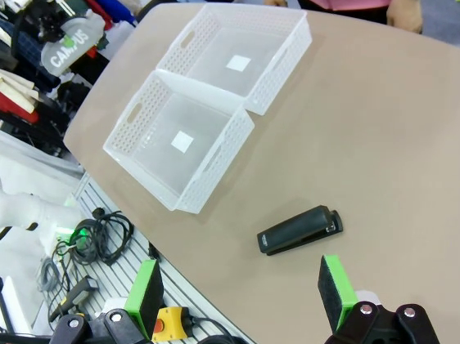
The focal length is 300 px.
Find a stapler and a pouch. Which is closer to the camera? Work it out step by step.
Stapler: at (299, 230), depth ≈ 38.3 cm
Pouch: at (71, 46), depth ≈ 62.6 cm
Compare the depths: 38.3 < 62.6
Closer: stapler
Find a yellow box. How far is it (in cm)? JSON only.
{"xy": [167, 324], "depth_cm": 57.4}
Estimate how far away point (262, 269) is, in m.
0.439
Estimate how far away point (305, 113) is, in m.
0.492
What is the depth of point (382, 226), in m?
0.375
